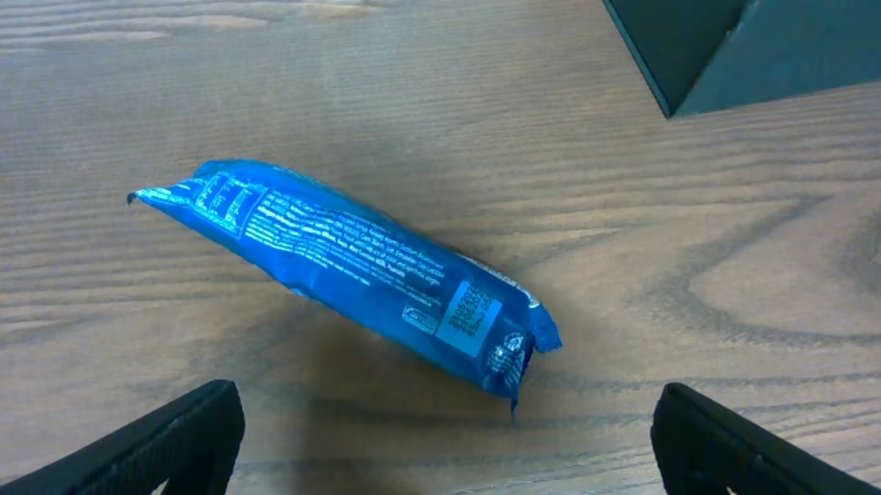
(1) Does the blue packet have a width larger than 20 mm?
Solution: yep
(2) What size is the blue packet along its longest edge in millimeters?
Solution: 155
